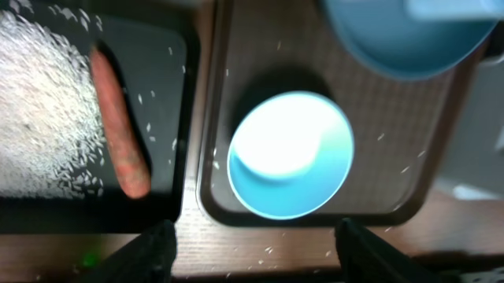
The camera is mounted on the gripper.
Input: Okay, and how long is the carrot near (x=130, y=166)? Answer in a sentence.
Output: My estimate is 5.1 in.
Input: Please identify which of the brown tray near (x=280, y=54) and the black tray near (x=146, y=30) is nearest the camera. Answer in a sentence.
Output: The black tray is in front.
Input: Report the depth value at the carrot near (x=130, y=166). Answer in a sentence.
Output: It's 8.6 in away.
